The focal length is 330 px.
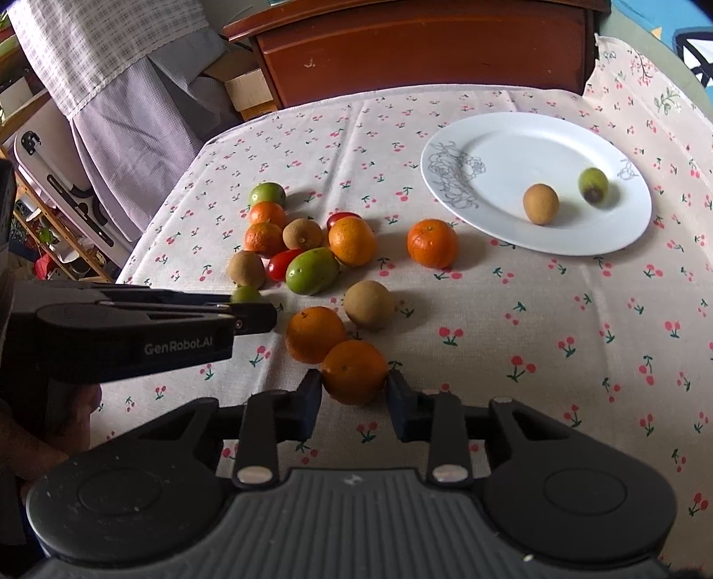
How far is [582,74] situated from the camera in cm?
27.8

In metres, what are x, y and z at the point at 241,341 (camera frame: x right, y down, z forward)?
(-0.074, 0.028, 0.211)

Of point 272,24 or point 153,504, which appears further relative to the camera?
point 272,24

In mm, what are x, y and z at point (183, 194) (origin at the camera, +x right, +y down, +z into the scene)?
(-213, -133, 367)

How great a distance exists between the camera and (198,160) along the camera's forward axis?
1.375 ft

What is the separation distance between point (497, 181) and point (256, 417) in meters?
0.248

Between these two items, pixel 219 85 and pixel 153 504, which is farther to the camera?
pixel 219 85

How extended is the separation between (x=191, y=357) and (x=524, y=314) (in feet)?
0.571

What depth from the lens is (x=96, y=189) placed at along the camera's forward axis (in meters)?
0.557

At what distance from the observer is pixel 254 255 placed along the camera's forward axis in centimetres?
23.0

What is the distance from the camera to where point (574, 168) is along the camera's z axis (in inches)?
9.01

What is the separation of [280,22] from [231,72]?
12.27 inches

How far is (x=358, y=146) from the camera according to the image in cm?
31.8

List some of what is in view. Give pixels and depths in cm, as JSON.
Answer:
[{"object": "cherry-print cloth", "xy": [535, 312], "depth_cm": 17.1}, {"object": "orange", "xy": [354, 371], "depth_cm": 13.4}, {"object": "white plate", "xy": [513, 147], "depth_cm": 26.0}, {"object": "bench", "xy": [535, 334], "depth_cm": 16.4}]

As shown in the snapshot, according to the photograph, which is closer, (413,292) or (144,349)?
(144,349)

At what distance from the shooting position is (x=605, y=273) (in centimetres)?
17.0

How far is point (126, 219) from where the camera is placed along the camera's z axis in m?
0.646
